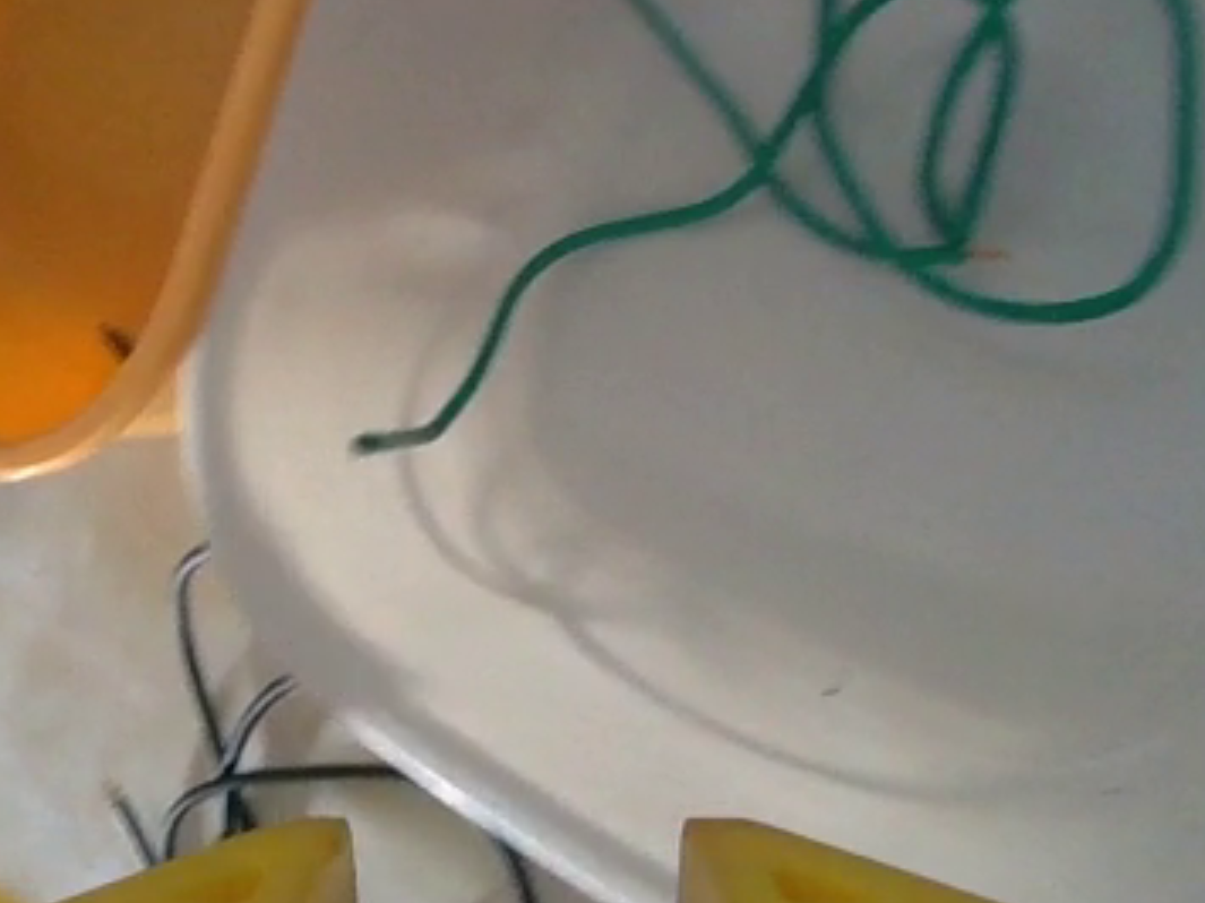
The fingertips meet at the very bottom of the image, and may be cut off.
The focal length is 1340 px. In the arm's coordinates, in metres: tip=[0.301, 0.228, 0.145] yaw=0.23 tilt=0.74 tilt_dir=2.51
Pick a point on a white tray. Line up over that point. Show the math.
White tray: at (1101, 622)
Spot straight below the gripper: (949, 674)
Offset right in the picture ≈ 0.023 m
Offset up in the picture ≈ 0.009 m
Picture right, in the arm's axes = (cos(yaw), sin(yaw)) = (cos(0.23), sin(0.23)) = (0.974, 0.228)
Picture up, in the arm's axes = (-sin(yaw), cos(yaw)) = (-0.228, 0.974)
Move = offset right * picture right + offset up * picture up = 0.023 * (0.974, 0.228) + 0.009 * (-0.228, 0.974) = (0.020, 0.014) m
New position = tip + move = (0.301, 0.228) + (0.020, 0.014) = (0.321, 0.242) m
Length of the move = sqrt(0.020^2 + 0.014^2) = 0.024 m
Lined up before moving (within 0.02 m)? 0.024 >= 0.02, so no
